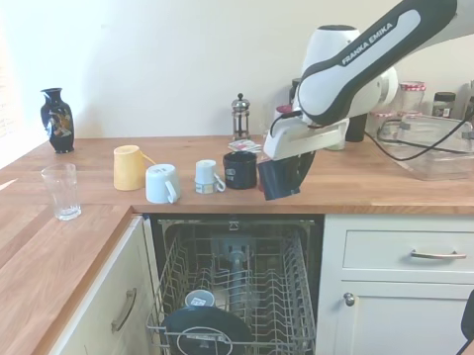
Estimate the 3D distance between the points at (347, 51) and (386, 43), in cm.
5.6
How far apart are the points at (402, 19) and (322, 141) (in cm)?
35.0
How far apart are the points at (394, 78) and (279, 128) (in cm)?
21.1
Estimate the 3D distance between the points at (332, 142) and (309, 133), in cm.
8.6
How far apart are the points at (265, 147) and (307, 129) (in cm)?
9.0
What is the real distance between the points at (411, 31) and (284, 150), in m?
0.33
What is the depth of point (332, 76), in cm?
59.7
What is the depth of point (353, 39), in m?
0.67
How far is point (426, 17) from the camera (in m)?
0.49
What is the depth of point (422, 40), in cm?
50.4
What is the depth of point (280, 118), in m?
0.76
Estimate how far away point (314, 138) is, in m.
0.82
